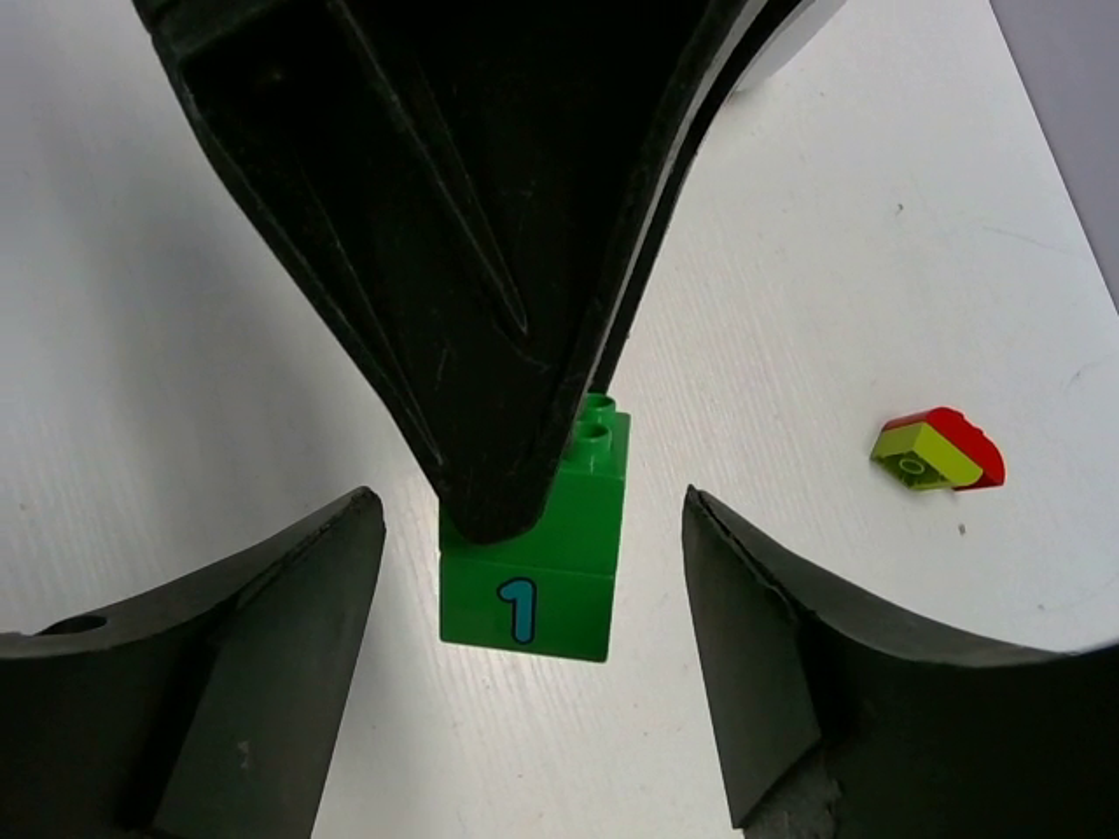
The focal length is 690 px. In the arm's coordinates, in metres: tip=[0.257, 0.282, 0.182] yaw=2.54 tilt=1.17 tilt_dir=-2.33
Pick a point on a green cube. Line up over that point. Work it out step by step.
Green cube: pixel (534, 593)
Going straight down, the gripper lands at: (531, 506)
Offset right in the picture ≈ -0.006 m
Offset up in the picture ≈ -0.019 m
Picture right, in the arm's axes = (cos(yaw), sin(yaw)) = (cos(2.54), sin(2.54)) = (-0.824, 0.566)
Picture up, in the arm's axes = (-sin(yaw), cos(yaw)) = (-0.566, -0.824)
Move = offset right × picture right + offset up × picture up = -0.006 × (-0.824, 0.566) + (-0.019) × (-0.566, -0.824) = (0.016, 0.012) m
Goal = tip + move = (0.257, 0.282) + (0.016, 0.012) = (0.273, 0.294) m
Distance to move = √(0.016² + 0.012²) = 0.02000 m
Already lined up (within 0.02 m)? 0.02000 ≥ 0.02, so no
